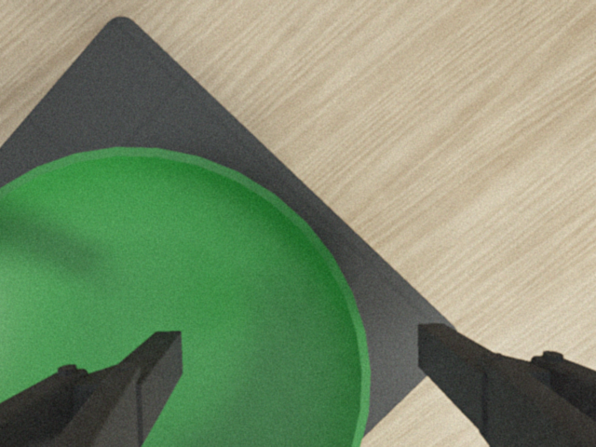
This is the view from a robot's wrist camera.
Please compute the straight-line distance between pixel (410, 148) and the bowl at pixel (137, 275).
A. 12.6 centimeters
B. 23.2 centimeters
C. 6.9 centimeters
A

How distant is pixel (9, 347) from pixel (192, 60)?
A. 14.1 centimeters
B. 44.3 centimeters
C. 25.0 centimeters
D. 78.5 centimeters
A

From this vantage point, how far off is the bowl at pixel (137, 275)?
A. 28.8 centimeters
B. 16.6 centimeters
B

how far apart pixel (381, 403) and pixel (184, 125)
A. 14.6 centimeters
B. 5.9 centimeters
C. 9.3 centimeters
A

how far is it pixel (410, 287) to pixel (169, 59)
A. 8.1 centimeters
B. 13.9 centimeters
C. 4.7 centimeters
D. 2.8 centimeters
B

